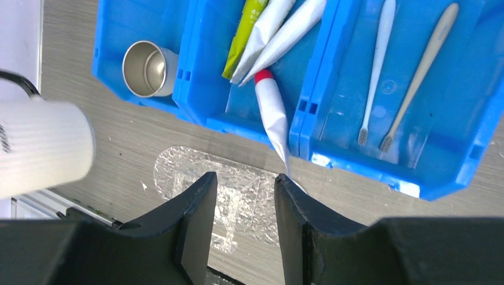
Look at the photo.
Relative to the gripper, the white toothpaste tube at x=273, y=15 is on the right.
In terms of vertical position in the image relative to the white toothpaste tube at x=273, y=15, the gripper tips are further down.
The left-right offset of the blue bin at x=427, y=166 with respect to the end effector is 206mm right.
